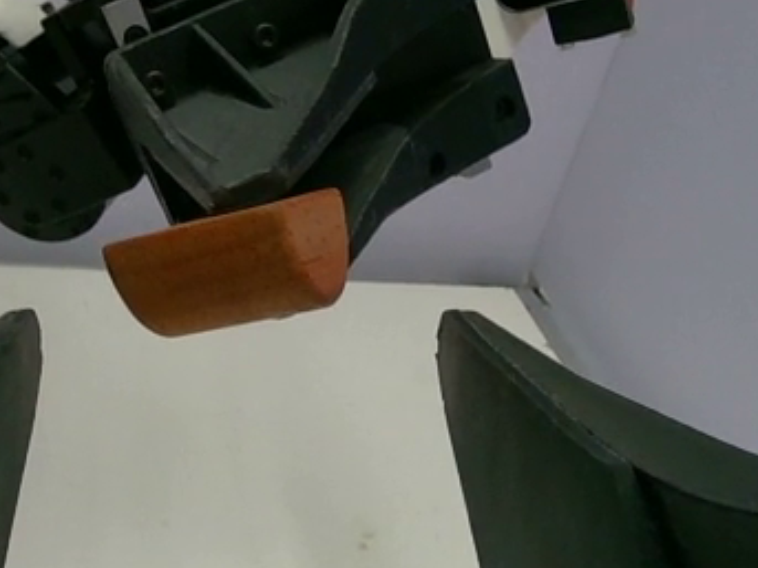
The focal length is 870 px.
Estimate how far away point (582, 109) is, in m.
0.82
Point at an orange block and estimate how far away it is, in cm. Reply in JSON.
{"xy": [261, 264], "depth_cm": 13.9}
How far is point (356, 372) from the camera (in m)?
0.73
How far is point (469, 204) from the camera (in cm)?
86.6
